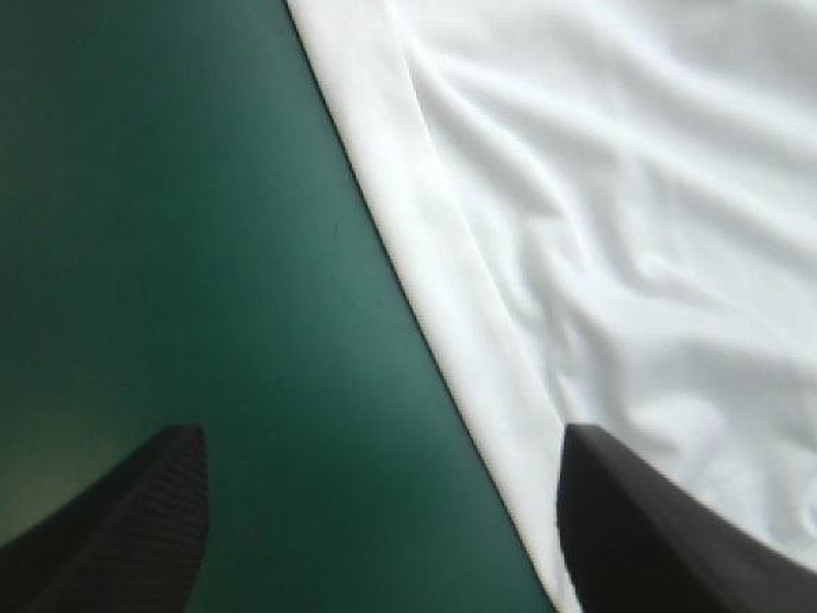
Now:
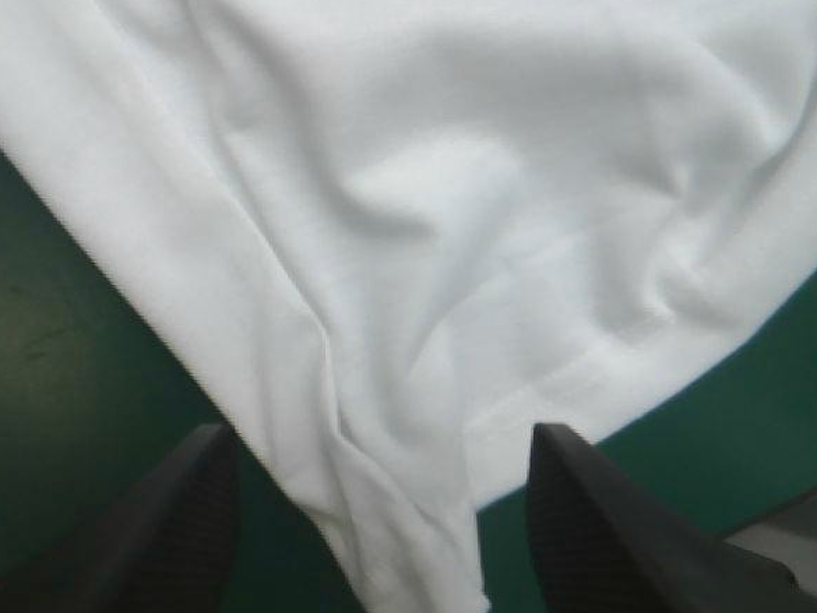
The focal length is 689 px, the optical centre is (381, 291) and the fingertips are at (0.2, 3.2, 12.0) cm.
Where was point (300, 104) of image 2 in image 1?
[607, 367]
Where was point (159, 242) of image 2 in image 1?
[512, 431]
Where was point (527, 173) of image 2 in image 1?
[728, 428]
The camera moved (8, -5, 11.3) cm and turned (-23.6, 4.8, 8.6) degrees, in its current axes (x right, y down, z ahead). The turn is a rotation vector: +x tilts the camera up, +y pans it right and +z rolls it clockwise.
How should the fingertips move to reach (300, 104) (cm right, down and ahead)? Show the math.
Match in image 1: (607, 367)
Lens distortion: small
With the camera's turn undone = (607, 367) rotated by (23.6, -4.8, -8.6) degrees = (541, 47)
Shift in x = 541 - 300 = 241 px
Pixels from centre = 541 - 381 = 160 px
Depth = (focal length · move right - pixels from centre · move ahead) / shift = (689 · 8 - 160 · 11.3) / 241 = (5512 - 1808) / 241 = 3704 / 241 = 15.4 cm
Right of the camera = (x - centre x) · depth / focal length = (300 - 381) · 15.4 / 689 = -1.8 cm
Down from the camera = (y - centre y) · depth / focal length = (104 - 291) · 15.4 / 689 = -4.2 cm
Offset = (right, down, depth) - fingertips = (-1.8, -4.2, 15.4) - (0.2, 3.2, 12.0) = (-2.0, -7.4, 3.4) cm
Between the fingers? no
